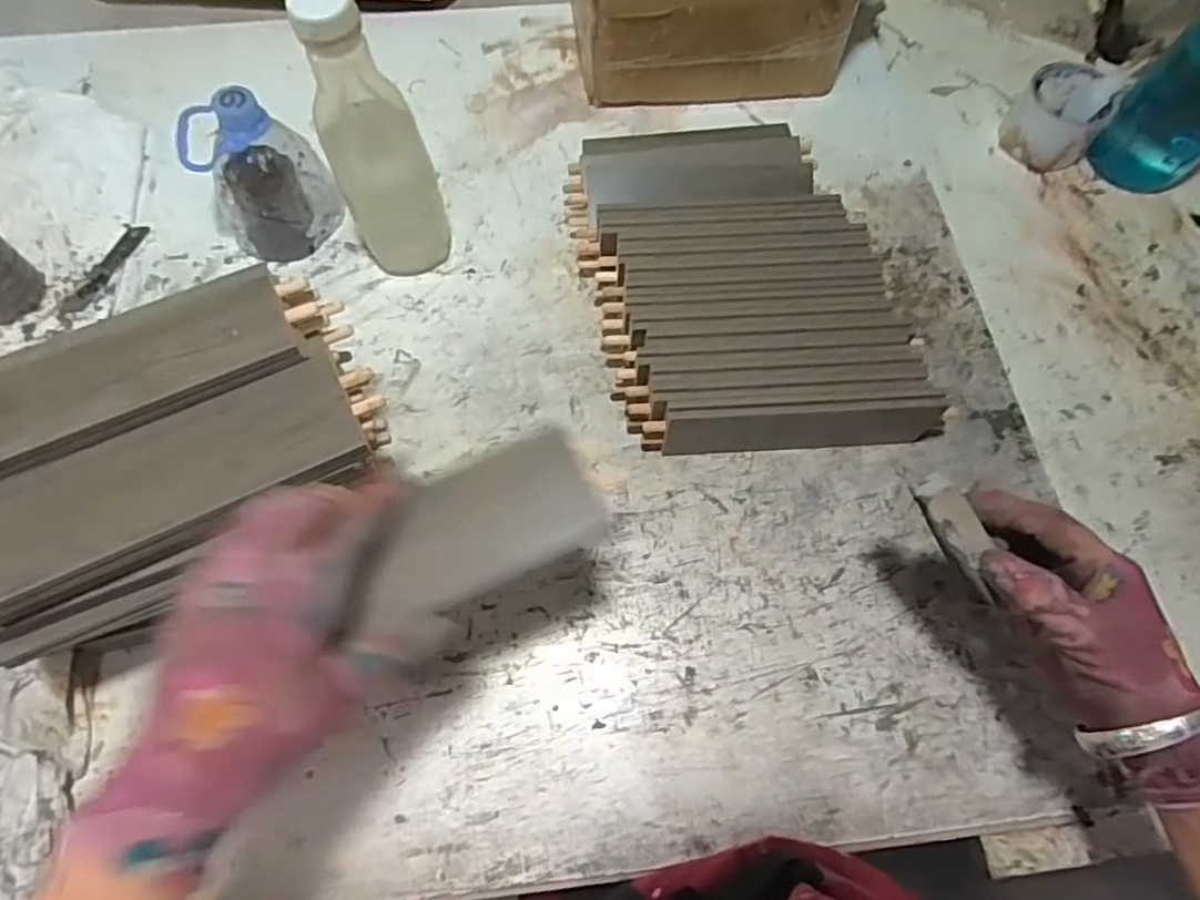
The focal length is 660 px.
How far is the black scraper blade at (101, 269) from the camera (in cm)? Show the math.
Edges: (144, 225), (65, 315)
True size ≈ 10.5 cm
Size in pixels = √((144 − 65)² + (315 − 225)²) = 120 px
Distance = focal length × true size ÷ size in pixels = 660 × 10.5 ÷ 120 = 57.8 cm
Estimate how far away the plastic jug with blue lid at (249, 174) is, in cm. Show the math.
Edges: (214, 92), (306, 257)
True size ≈ 15.7 cm
Size in pixels = √((306 − 214)² + (257 − 92)²) = 189 px
Distance = focal length × true size ÷ size in pixels = 660 × 15.7 ÷ 189 = 54.8 cm
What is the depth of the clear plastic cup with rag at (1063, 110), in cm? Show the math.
Edges: (1095, 65), (1023, 165)
True size ≈ 12.3 cm
Size in pixels = √((1095 − 1023)² + (165 − 65)²) = 123 px
Distance = focal length × true size ÷ size in pixels = 660 × 12.3 ÷ 123 = 66.0 cm
